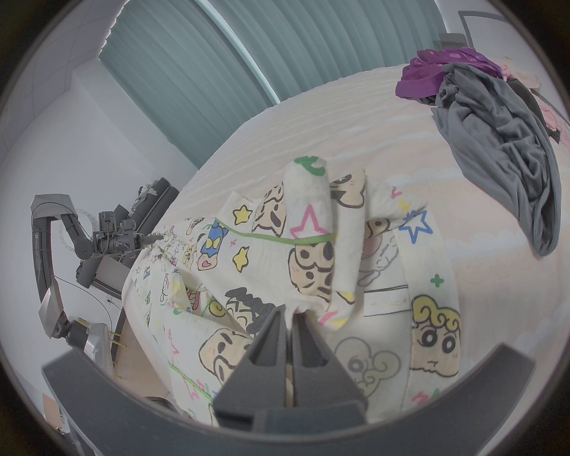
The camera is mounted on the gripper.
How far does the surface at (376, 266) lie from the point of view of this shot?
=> The depth is 9.3cm.
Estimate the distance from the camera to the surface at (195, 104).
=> The depth is 130.0cm.
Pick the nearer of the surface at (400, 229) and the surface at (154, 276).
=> I'd say the surface at (400, 229).
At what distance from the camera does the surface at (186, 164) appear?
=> Depth: 202.1cm.
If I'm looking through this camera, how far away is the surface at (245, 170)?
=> Somewhere near 32.9cm.
